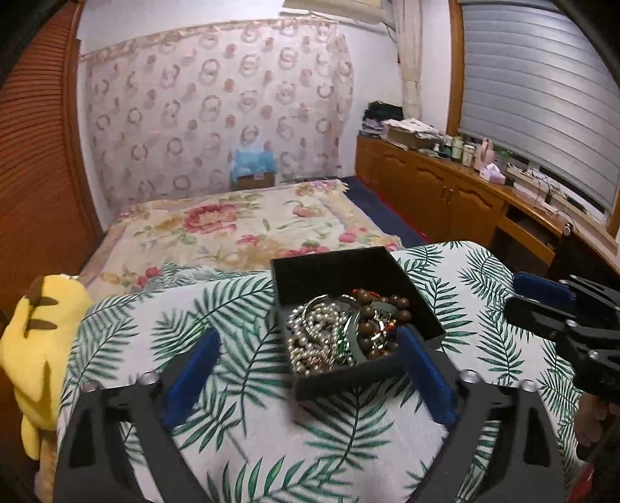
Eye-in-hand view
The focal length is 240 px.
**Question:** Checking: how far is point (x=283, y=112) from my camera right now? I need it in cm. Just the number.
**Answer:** 169.9

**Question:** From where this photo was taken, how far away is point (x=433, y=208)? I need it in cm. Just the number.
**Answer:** 140.8

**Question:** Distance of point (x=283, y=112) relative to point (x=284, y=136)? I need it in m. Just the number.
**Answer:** 0.226

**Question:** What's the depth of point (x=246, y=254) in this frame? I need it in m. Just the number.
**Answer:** 0.802

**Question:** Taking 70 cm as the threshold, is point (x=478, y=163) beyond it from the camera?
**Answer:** yes

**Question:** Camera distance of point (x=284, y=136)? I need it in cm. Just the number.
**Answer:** 183.0

